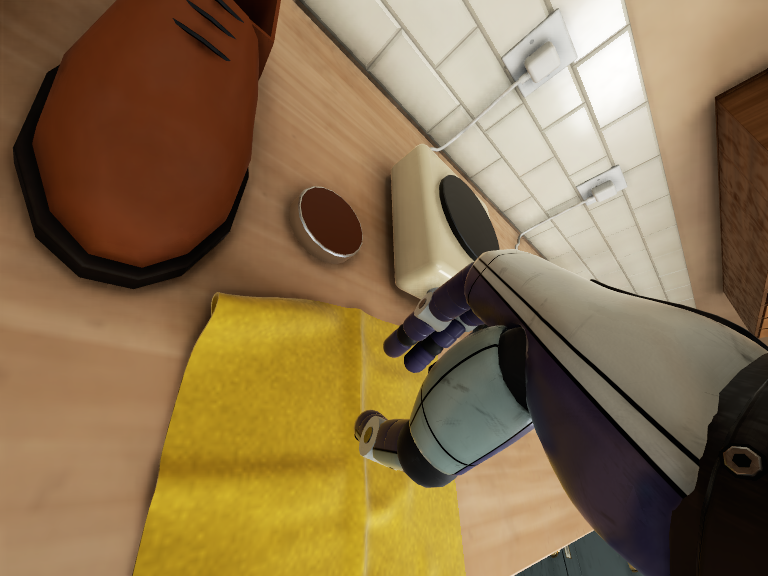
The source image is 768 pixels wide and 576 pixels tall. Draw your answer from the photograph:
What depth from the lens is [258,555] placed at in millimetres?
154

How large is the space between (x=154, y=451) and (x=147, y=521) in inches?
1.06

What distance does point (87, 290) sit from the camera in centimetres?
14.4

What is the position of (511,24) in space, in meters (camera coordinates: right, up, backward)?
(0.180, 0.372, -0.426)

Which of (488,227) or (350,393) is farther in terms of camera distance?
(488,227)

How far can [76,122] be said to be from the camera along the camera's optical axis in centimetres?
12.9

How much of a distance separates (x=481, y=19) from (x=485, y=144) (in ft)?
0.665

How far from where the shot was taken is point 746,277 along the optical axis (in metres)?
0.815

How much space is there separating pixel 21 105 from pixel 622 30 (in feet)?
2.168

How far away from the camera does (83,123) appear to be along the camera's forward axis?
0.426 ft

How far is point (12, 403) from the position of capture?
4.60 inches

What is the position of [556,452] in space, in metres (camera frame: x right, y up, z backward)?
(0.034, -0.033, -0.060)

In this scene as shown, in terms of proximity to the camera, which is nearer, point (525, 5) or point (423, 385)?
point (423, 385)

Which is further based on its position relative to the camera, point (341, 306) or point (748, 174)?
point (748, 174)

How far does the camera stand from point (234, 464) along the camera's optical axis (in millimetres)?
159

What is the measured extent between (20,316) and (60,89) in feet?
0.329

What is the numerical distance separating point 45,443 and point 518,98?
661 millimetres

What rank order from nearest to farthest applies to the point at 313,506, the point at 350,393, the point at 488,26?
1. the point at 313,506
2. the point at 350,393
3. the point at 488,26

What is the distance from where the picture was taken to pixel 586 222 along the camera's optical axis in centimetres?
79.1

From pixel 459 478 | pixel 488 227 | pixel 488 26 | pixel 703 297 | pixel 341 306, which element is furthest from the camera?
pixel 703 297

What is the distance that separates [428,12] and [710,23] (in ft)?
1.335

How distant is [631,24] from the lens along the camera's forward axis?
432 millimetres

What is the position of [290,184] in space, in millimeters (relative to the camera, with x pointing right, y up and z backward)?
(-83, 91, -267)
